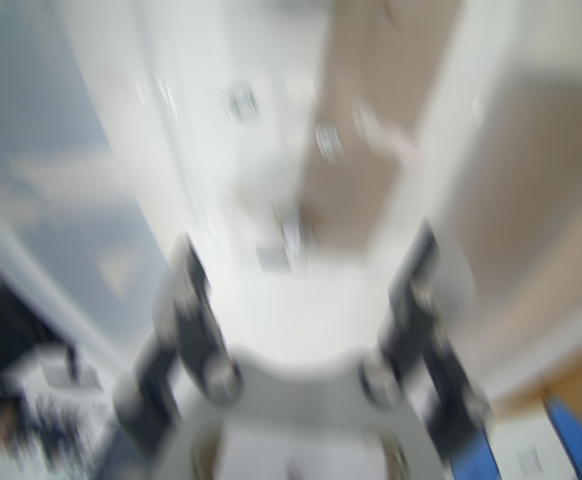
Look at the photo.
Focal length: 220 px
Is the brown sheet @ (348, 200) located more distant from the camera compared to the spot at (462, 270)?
Yes.
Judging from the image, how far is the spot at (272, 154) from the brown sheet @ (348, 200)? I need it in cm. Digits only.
5.8
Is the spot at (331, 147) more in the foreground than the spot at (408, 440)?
No.
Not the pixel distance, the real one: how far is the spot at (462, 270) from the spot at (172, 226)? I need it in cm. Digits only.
18.3
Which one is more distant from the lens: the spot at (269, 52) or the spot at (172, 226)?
spot at (172, 226)
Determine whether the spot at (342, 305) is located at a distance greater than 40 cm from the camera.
No.
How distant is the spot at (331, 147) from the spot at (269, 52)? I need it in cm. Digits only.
5.7
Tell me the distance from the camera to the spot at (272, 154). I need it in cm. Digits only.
13.2
